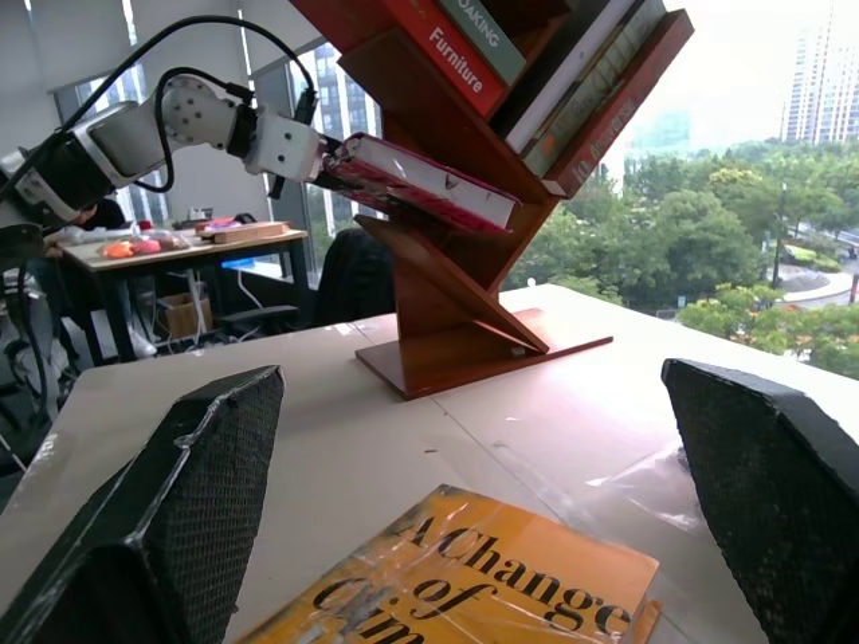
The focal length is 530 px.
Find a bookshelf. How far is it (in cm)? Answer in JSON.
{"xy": [499, 342], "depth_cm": 68.6}
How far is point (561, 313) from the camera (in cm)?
79.8
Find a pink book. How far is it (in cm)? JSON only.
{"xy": [392, 177], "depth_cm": 46.6}
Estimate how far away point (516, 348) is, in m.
0.662
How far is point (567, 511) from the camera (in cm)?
37.1
